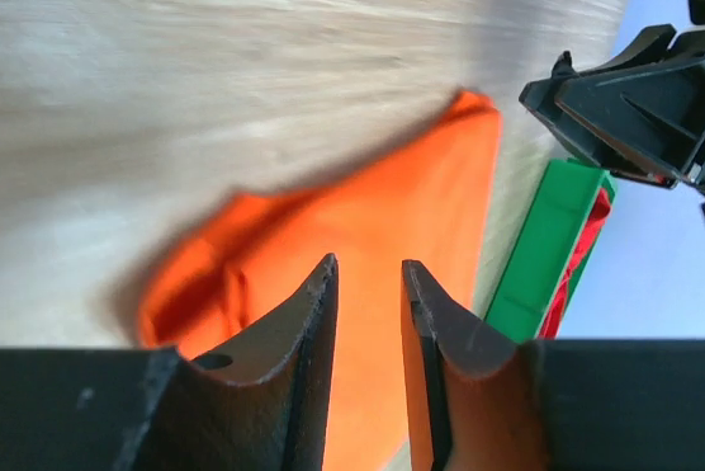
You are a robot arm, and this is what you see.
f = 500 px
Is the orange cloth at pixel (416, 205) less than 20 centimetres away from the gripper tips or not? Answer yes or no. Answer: yes
